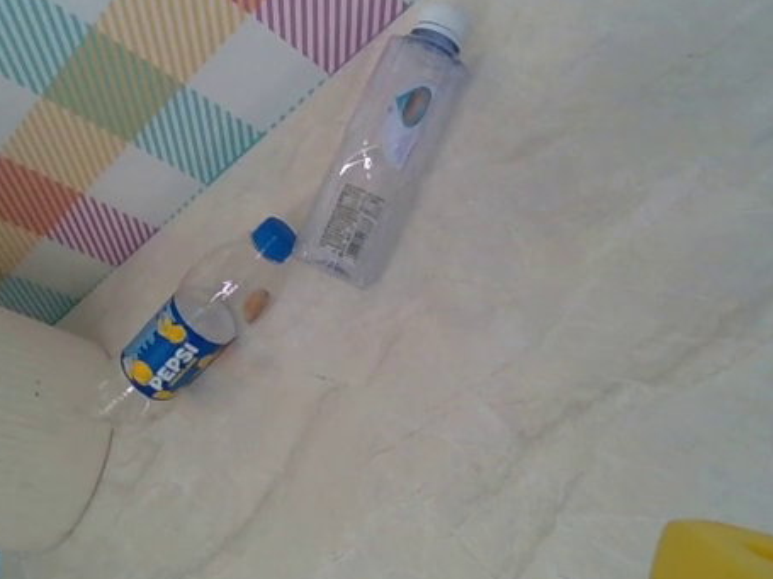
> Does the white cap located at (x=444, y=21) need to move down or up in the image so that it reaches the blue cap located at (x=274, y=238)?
down
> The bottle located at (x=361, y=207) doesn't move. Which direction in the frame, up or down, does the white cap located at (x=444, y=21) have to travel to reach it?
down
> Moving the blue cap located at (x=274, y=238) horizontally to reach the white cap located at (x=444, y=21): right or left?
right
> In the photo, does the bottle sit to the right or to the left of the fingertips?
right
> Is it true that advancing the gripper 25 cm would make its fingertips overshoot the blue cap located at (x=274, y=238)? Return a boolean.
false
